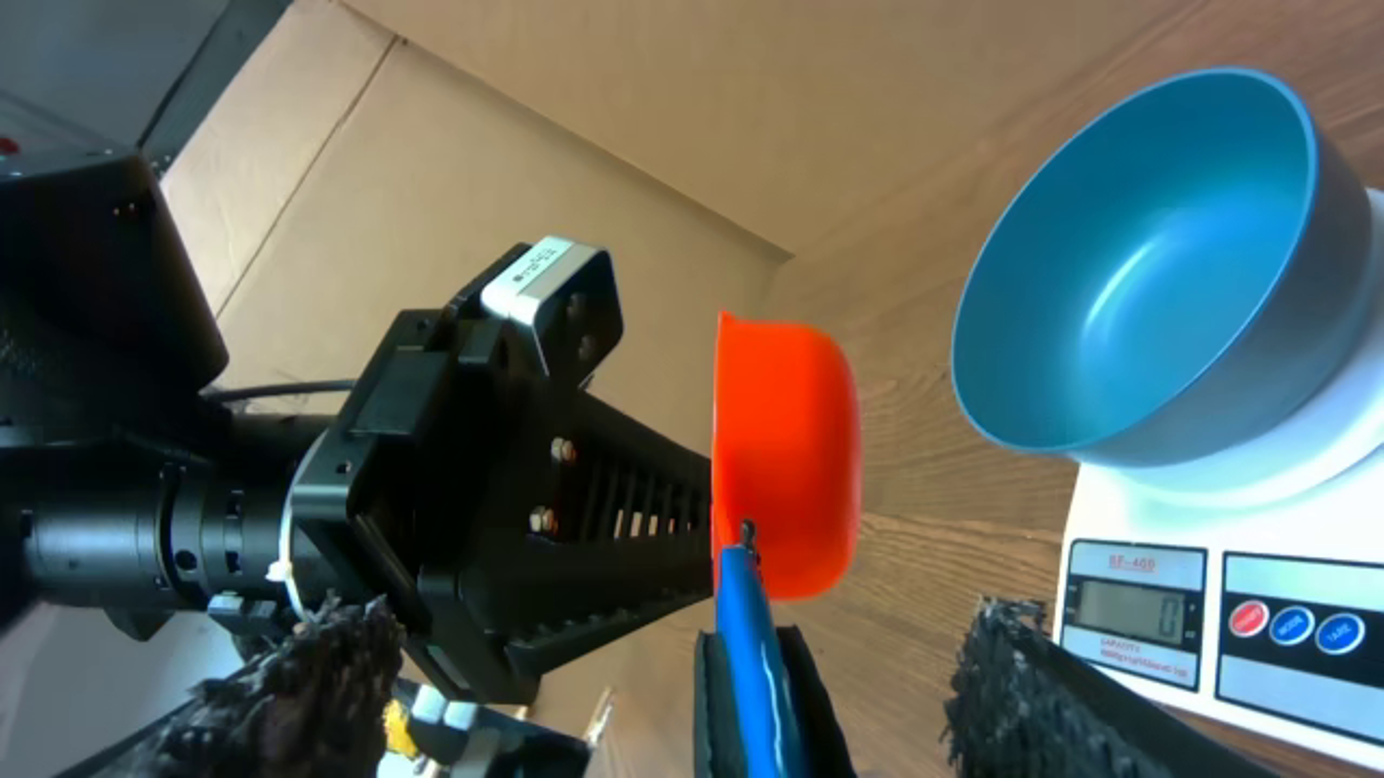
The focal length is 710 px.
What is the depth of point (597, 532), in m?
0.178
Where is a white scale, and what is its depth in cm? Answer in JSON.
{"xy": [1222, 547], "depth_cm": 27.5}
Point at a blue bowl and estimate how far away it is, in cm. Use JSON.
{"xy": [1160, 316], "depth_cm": 32.8}
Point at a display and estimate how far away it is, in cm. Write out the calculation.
Position in the image: (1136, 612)
Edges: (1079, 602), (1183, 620)
Span in the image = √((1183 − 1079)² + (620 − 602)²) = 106 px
True span ≈ 4.6 cm
Distance = focal length × true span ÷ span in the image = 710 × 4.6 ÷ 106 = 30.8 cm
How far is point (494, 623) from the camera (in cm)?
15.8
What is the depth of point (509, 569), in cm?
15.3
